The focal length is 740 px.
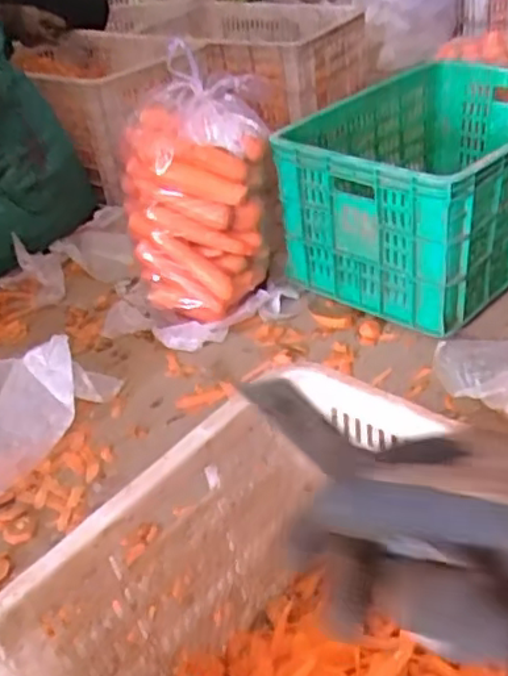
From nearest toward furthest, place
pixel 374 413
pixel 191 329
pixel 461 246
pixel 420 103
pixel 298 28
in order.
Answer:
pixel 374 413, pixel 461 246, pixel 191 329, pixel 420 103, pixel 298 28

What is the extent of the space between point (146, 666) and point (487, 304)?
78.3 centimetres

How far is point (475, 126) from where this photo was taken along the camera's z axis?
56.49 inches

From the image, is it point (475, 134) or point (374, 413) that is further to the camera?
point (475, 134)

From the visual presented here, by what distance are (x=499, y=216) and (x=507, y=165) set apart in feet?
0.275

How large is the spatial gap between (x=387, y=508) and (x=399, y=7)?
2.659m

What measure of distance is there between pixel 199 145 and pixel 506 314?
0.540 meters

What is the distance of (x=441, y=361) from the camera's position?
3.559ft

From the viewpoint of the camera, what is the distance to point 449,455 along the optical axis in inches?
10.87

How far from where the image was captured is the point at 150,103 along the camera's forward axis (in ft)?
3.947

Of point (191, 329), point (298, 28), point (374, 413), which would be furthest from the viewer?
point (298, 28)

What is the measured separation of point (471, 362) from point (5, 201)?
0.871 metres

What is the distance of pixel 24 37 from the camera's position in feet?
5.798

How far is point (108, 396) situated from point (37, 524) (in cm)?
23.6

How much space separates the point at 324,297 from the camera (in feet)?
4.049

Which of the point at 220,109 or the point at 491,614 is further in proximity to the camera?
the point at 220,109

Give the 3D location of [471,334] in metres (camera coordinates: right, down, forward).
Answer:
(0.335, -0.004, 1.112)

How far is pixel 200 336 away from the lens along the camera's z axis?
45.74 inches

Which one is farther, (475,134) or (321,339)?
(475,134)

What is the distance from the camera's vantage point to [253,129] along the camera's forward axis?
1.171m

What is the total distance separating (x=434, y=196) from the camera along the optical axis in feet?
3.275

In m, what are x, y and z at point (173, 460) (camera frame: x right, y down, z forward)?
(-0.063, 0.099, 0.596)

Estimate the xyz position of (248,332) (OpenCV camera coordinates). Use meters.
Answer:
(-0.006, -0.008, 1.210)
